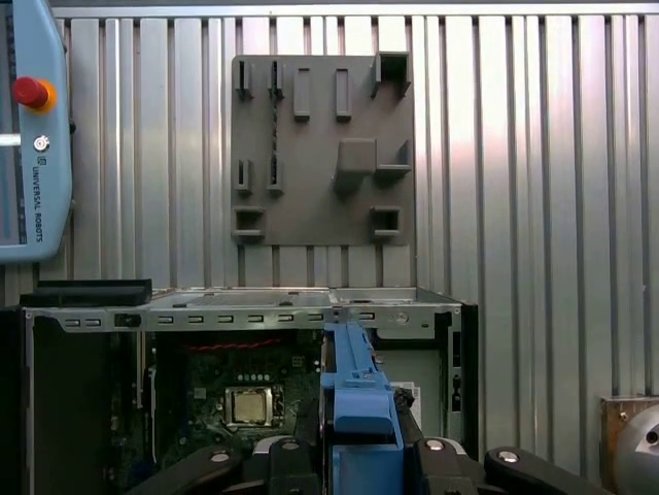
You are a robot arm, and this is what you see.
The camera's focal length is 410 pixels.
Query: does the camera sit more than 20 cm from the control tablet at (x=31, y=135)
Result: Yes
Query: Point (x=158, y=108) nearer to the lens than point (x=203, y=343)?
Result: No
Query: How far back from the lens is point (x=555, y=44)?
Result: 47.7 cm
Query: What's the depth to point (x=647, y=135)?
Result: 47.8 cm
Query: Is point (x=63, y=194) nearer than 90 cm to the camera or not?
Result: Yes
Query: Depth reading at point (x=92, y=46)?
Result: 46.6 cm
